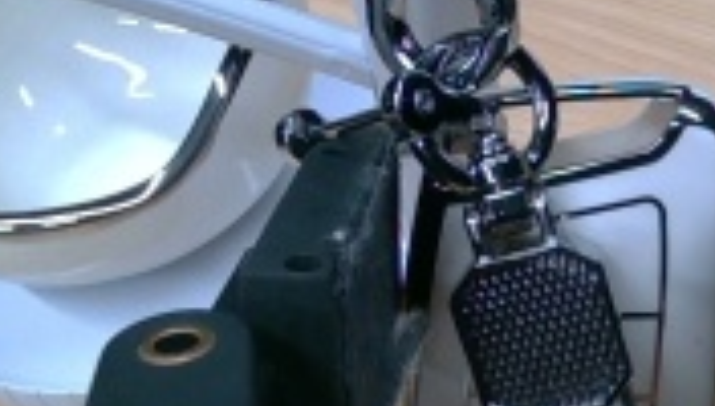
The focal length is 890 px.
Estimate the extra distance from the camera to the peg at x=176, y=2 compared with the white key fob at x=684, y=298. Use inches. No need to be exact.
1
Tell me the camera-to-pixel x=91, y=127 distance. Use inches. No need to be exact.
12
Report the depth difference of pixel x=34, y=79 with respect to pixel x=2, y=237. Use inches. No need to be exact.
3
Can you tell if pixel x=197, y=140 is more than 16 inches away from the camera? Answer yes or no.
No.
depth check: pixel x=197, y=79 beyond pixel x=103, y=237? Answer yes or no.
Yes.
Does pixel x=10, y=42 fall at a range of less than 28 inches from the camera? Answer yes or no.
Yes.
